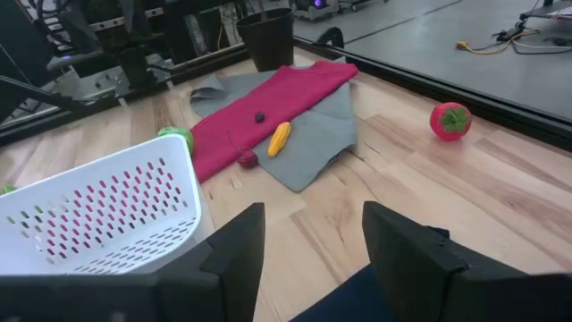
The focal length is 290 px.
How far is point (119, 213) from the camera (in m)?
0.271
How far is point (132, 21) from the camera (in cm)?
45.9
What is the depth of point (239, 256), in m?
0.068
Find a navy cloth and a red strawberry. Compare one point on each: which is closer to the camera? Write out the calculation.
Navy cloth: pixel (354, 303), depth ≈ 19.0 cm
Red strawberry: pixel (451, 117), depth ≈ 29.3 cm
Comparison: 19.0 < 29.3
Answer: navy cloth
